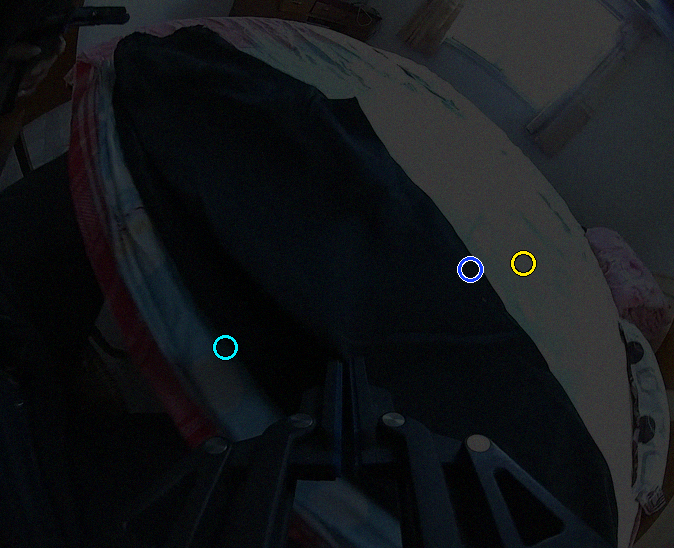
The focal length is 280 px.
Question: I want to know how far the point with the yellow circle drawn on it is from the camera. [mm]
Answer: 295 mm

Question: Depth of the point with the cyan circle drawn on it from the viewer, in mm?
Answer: 124 mm

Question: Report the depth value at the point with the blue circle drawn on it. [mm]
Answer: 199 mm

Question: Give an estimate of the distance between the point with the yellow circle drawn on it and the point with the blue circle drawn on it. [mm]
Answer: 165 mm

